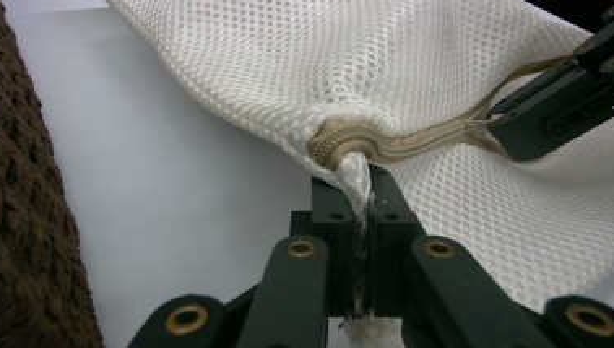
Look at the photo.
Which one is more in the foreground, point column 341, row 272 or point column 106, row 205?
point column 341, row 272

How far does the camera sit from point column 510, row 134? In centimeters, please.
roughly 13.9 centimetres

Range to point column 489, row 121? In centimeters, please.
roughly 15.2 centimetres

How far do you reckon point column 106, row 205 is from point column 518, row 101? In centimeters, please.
roughly 18.9 centimetres

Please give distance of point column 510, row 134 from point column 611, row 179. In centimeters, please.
roughly 8.8 centimetres

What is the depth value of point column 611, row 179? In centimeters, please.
roughly 17.7 centimetres

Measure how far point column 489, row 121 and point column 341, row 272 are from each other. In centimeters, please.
roughly 11.3 centimetres

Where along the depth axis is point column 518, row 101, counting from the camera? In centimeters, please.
roughly 14.2 centimetres

